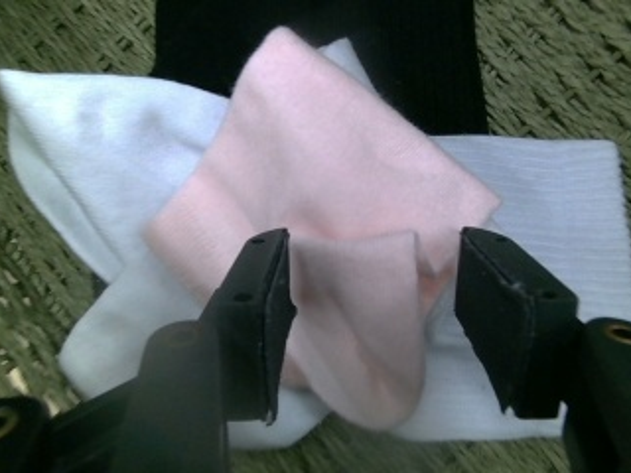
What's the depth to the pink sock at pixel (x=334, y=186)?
Relative to the camera, the pink sock at pixel (x=334, y=186) sits at a depth of 115 mm.

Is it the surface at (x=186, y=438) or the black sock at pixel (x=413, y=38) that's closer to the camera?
Between the black sock at pixel (x=413, y=38) and the surface at (x=186, y=438), the nearer to the camera turns out to be the surface at (x=186, y=438).

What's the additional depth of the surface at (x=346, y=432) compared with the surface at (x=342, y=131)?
From the camera, the surface at (x=346, y=432) is more distant than the surface at (x=342, y=131) by 38 mm.

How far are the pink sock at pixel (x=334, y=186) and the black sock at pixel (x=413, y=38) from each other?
The Euclidean distance from the pink sock at pixel (x=334, y=186) to the black sock at pixel (x=413, y=38) measures 78 mm.

